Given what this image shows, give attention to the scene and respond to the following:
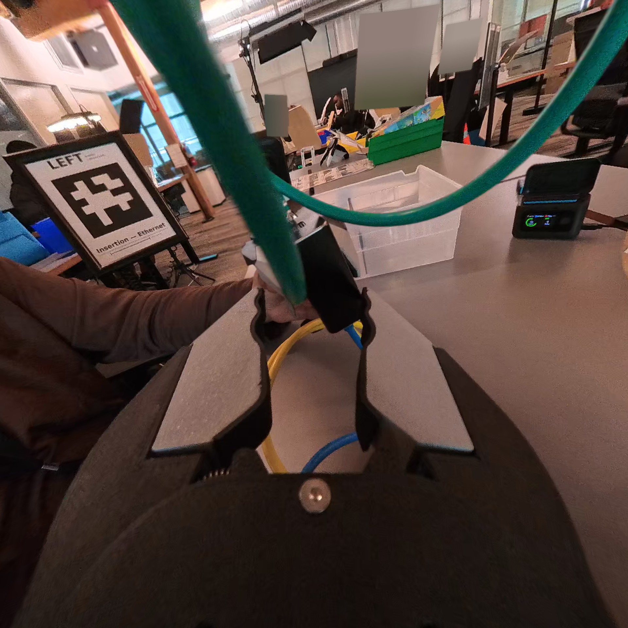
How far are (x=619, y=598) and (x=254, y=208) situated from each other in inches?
9.70

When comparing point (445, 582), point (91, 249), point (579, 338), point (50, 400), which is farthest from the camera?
point (91, 249)

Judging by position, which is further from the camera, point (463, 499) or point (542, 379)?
point (542, 379)

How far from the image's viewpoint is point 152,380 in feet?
0.26

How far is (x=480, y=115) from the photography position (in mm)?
3171

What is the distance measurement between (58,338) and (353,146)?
58.50 inches

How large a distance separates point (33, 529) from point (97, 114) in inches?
89.24

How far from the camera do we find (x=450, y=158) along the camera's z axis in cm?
87.1

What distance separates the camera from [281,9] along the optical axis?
15.156 ft

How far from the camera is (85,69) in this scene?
432.9cm

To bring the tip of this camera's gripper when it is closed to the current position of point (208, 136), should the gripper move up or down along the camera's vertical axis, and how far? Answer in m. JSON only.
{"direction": "up", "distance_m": 0.019}

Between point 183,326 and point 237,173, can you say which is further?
point 183,326

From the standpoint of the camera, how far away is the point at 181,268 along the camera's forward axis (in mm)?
2089

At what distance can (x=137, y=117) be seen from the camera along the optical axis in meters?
1.91

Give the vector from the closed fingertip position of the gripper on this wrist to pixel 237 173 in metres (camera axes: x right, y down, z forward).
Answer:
(-0.016, -0.016, -0.097)

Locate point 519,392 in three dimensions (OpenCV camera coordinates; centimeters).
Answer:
(17.5, 6.6, 22.4)

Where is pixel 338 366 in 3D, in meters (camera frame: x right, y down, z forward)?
(0.027, 0.060, 0.300)

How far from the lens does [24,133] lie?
3505 mm

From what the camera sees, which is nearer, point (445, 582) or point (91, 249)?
point (445, 582)

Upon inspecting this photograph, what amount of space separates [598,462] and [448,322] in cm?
16.3

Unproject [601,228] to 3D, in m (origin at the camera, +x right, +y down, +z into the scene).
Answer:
(0.391, -0.117, 0.358)

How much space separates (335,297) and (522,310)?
0.865 ft

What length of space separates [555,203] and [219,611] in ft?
1.65

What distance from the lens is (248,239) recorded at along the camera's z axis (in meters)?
3.36

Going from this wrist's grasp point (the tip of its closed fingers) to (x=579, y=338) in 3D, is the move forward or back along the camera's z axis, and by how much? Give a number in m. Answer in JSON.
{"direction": "forward", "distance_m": 0.096}

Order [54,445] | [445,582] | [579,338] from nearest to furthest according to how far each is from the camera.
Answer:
[445,582]
[579,338]
[54,445]

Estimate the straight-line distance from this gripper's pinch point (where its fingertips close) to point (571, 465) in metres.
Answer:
0.21
